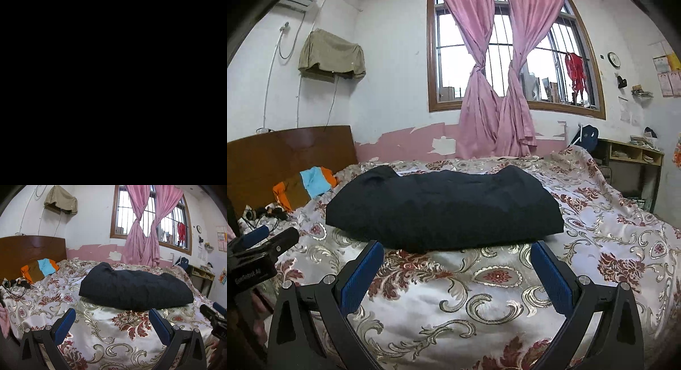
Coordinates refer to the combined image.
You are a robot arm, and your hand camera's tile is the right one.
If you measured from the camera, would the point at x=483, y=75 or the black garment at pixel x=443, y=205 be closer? The black garment at pixel x=443, y=205
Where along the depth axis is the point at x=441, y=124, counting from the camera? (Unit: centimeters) 147 centimeters
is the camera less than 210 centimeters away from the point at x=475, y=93 Yes
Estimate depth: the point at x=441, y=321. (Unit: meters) 0.20 meters
